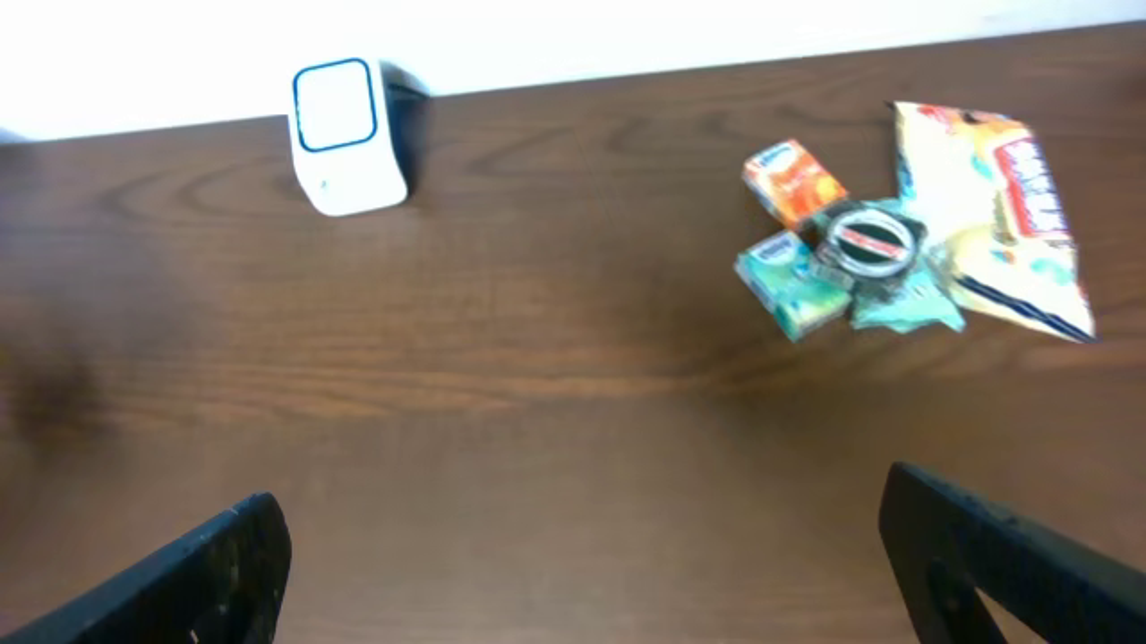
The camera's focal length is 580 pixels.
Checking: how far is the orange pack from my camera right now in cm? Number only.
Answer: 48.4
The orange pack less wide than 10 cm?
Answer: Yes
